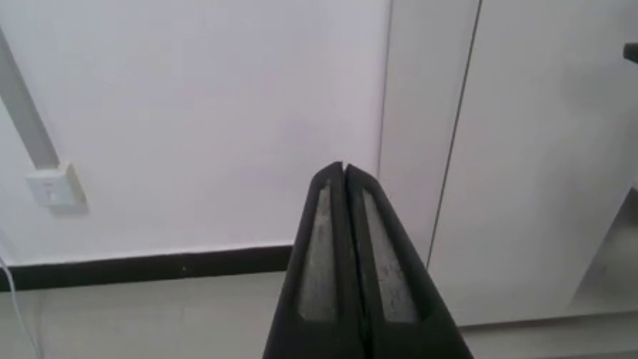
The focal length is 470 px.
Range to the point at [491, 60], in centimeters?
35.9 cm
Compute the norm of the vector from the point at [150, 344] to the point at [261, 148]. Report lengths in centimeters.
34.1 cm
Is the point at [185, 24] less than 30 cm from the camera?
no
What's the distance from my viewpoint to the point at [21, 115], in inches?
21.9 in
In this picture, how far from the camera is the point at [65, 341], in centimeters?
67.6 cm
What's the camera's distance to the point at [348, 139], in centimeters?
65.1 cm
